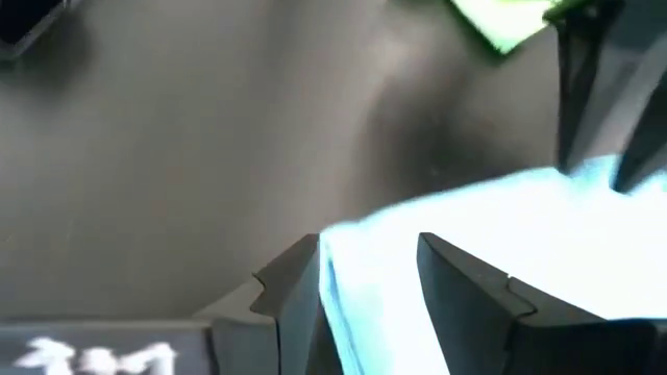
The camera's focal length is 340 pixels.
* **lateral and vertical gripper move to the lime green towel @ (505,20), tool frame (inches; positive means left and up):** (-3.8, 3.2)
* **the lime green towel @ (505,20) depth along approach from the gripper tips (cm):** 13.8
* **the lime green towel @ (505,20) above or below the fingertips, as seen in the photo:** above
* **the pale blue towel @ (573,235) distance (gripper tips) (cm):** 13.6
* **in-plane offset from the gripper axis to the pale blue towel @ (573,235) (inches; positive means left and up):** (-4.6, -1.2)
